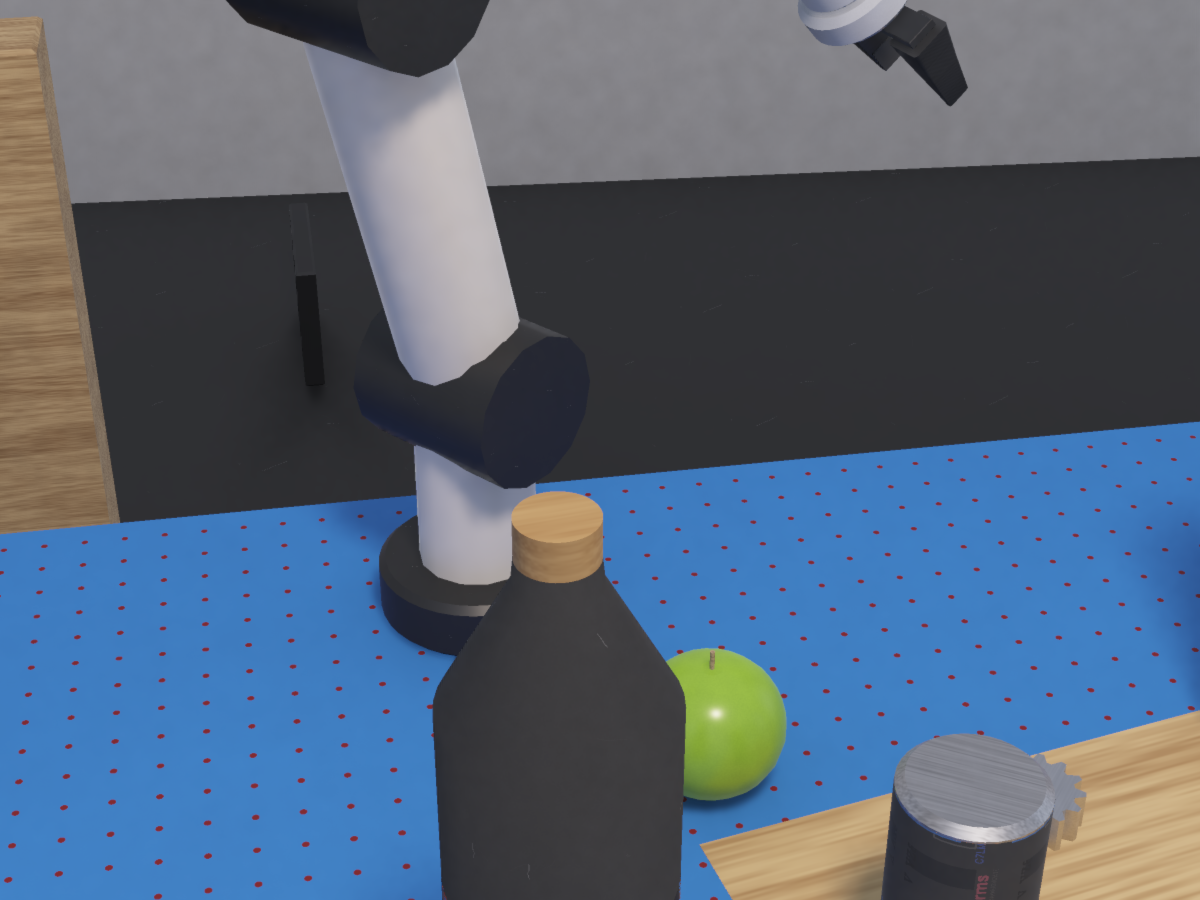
Measure how far the bottle at (559, 731) and the spot at pixel (421, 500) are from each other.
[A] 44 centimeters
[B] 77 centimeters
[C] 25 centimeters
A

Where along the depth axis is the spot at pixel (185, 290), counting from the camera?
[A] 341 centimeters
[B] 728 centimeters
[C] 160 centimeters
A

What's the depth of the bottle at (559, 731) in this frame?
[A] 65 centimeters
[B] 32 centimeters
A

How far is the spot at pixel (902, 271) from where the picture was taken?
[A] 348 centimeters
[B] 563 centimeters
A

Relative to the camera, is the spot at pixel (1015, 349) nearer than the spot at pixel (763, 753)?
[A] No
[B] Yes
A

